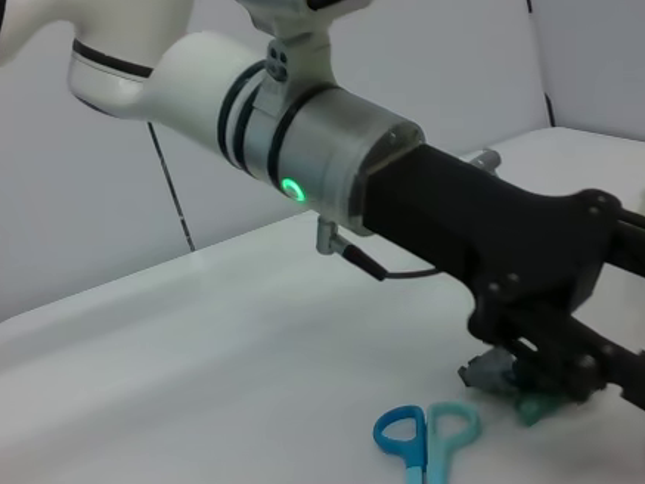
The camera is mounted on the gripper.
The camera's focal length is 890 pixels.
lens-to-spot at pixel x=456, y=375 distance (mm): 504
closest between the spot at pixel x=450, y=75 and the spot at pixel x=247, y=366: spot at pixel x=247, y=366
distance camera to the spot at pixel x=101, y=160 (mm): 839
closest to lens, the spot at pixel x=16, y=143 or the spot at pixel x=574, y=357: spot at pixel x=574, y=357
